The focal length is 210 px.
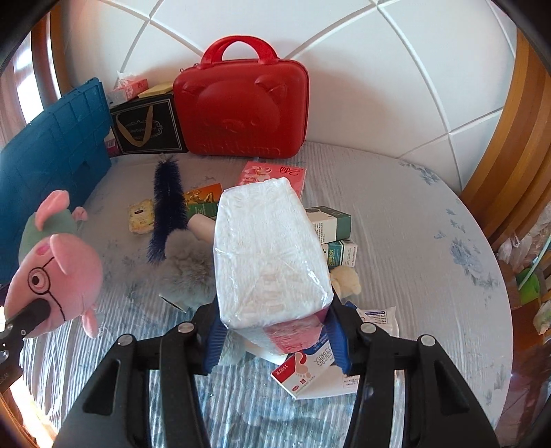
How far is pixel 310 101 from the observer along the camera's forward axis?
477 mm

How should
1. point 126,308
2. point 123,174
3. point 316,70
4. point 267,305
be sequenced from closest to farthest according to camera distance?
point 267,305, point 126,308, point 316,70, point 123,174

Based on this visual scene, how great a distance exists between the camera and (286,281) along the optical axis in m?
0.089

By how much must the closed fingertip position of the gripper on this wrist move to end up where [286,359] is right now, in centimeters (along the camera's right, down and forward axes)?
(1.1, 10.4, 7.7)

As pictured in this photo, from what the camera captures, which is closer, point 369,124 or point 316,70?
point 316,70

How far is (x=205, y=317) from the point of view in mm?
83

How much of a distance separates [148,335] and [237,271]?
26.4 centimetres

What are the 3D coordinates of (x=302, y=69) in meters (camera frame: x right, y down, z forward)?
(0.054, -0.327, 0.328)

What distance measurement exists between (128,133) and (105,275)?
16.74 inches

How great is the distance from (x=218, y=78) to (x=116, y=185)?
393mm

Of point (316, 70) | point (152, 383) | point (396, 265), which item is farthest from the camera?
point (316, 70)

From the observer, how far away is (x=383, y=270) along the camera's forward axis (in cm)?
31.8

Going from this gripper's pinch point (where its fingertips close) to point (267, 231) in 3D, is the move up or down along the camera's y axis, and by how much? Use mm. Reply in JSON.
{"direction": "up", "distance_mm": 37}

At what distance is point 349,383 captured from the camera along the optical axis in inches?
7.79

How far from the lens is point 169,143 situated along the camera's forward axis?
1.651ft

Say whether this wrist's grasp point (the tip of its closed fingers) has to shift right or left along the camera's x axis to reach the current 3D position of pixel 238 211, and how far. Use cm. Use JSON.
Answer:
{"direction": "left", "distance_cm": 2.2}

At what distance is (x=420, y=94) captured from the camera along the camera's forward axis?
14.87 inches

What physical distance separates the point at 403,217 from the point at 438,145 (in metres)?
0.349

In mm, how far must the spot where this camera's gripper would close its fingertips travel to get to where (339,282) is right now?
161

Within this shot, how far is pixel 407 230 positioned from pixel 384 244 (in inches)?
3.09

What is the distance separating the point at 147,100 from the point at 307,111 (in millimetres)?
412

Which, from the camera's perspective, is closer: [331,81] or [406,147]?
[331,81]

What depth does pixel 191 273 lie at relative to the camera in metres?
0.201

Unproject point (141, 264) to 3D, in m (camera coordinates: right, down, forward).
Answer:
(-0.237, 0.056, 0.317)

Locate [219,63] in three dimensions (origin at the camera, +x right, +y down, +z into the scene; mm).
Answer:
(-119, -360, 330)

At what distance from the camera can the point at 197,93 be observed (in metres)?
0.347

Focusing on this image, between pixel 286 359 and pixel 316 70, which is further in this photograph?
pixel 316 70
